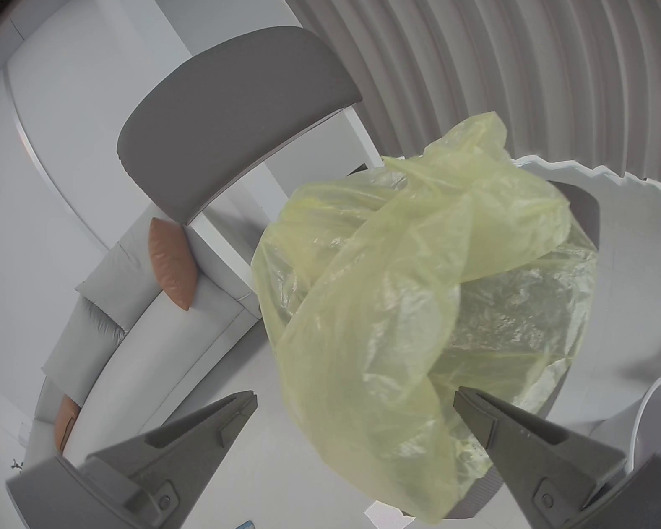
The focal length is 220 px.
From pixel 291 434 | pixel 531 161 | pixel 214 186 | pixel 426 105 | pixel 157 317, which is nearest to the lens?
pixel 214 186

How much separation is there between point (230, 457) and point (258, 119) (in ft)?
3.290

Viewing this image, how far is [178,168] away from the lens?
269mm

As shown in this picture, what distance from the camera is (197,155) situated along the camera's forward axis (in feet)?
0.906

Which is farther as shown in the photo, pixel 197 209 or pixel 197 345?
pixel 197 345

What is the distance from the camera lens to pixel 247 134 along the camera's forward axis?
0.300 m

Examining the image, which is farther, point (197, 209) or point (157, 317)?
point (157, 317)

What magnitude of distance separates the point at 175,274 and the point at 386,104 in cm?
174.4

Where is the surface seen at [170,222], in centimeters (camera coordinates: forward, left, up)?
(68.5, 57.1, 15.7)

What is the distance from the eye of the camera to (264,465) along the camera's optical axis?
52.2 centimetres

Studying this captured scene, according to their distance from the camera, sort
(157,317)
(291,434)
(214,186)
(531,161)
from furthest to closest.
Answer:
(531,161)
(157,317)
(291,434)
(214,186)

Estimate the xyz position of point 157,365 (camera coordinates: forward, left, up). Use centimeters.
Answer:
(66.7, 68.3, -37.2)

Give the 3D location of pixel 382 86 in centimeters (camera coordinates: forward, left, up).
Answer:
(133.3, -35.2, 132.3)

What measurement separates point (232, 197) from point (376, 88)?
4.591ft

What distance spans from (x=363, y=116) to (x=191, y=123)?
1.852 m

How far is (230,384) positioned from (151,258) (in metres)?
0.640

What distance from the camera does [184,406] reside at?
2.972ft

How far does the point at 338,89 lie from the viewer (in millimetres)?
346

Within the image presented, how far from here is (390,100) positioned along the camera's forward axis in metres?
1.382

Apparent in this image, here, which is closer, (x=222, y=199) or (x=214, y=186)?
(x=214, y=186)

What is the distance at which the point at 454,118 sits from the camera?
1.152 m

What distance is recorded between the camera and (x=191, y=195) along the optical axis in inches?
11.26

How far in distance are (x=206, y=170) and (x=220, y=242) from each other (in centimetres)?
13.0
